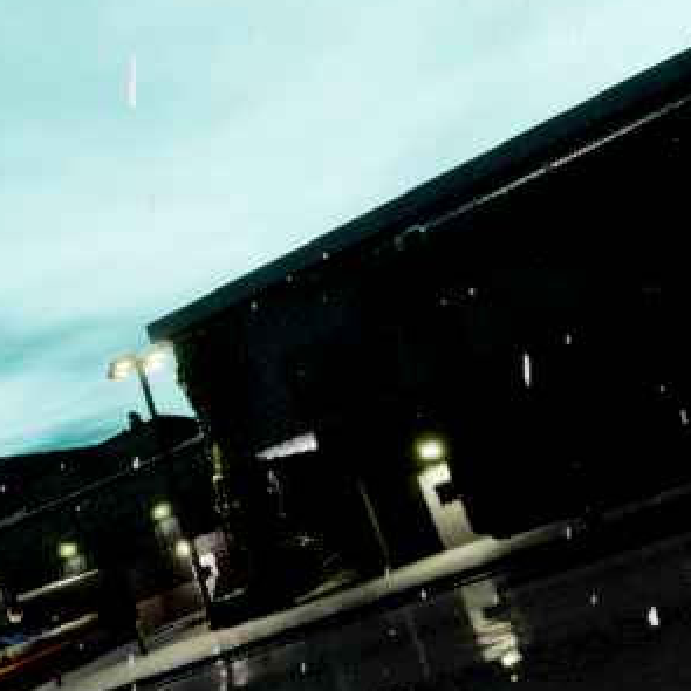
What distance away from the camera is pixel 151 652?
30.2m

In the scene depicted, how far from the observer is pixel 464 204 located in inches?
883

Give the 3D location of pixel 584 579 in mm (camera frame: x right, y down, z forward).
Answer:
(4369, 4197, 14056)

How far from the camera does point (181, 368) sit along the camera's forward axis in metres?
27.2

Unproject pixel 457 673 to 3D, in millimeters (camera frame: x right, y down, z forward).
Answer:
(1650, 4694, 11386)

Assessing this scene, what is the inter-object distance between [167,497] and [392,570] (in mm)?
17871

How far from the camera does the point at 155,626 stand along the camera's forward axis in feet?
131

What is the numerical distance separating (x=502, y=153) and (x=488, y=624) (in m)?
14.0

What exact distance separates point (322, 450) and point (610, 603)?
14.1 metres

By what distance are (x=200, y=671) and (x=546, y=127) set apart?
1808 cm

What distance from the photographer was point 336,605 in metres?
21.6

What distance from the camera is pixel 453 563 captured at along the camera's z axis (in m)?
20.7

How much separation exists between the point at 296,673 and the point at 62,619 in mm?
29702

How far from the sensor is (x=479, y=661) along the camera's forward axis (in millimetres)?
11541

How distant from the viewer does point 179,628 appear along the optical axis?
35686 mm

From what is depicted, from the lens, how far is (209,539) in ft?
131

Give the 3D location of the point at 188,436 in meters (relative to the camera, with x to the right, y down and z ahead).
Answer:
(-8.97, 5.08, 44.16)

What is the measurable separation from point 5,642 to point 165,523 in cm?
910
